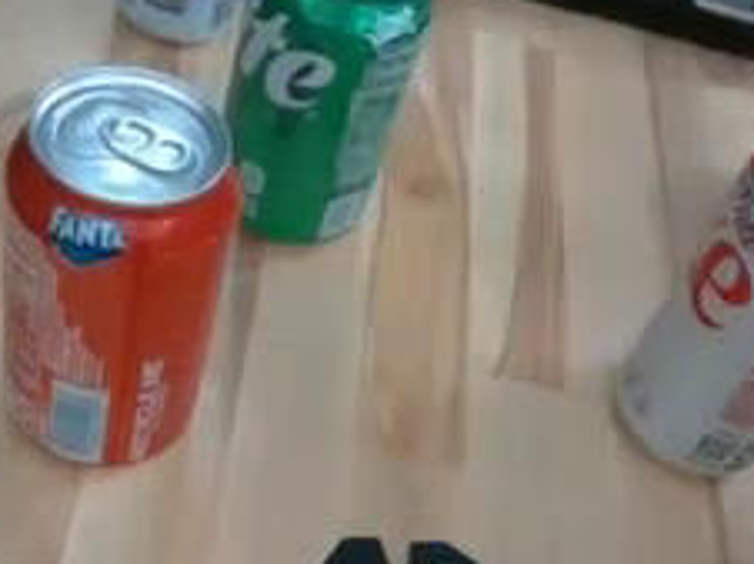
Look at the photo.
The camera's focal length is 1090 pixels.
Operator: length the orange Fanta can please
No need to be exact.
Robot: My estimate is 0.13 metres.
Operator: Before I do anything, I need to know how wide the orange Fanta can is. No need to be exact.
Robot: Around 0.06 metres across.
Operator: Camera distance of the orange Fanta can? No need to be exact.
Robot: The orange Fanta can sits about 0.29 metres away.
